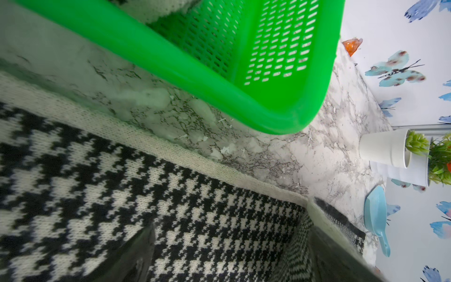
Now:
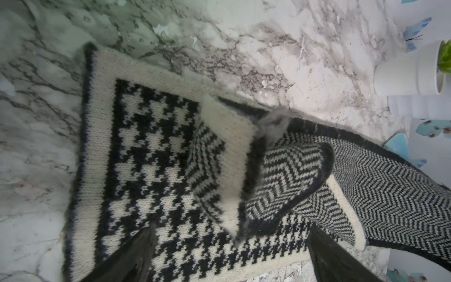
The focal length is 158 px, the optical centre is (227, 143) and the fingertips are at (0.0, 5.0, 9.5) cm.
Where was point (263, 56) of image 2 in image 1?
[284, 150]
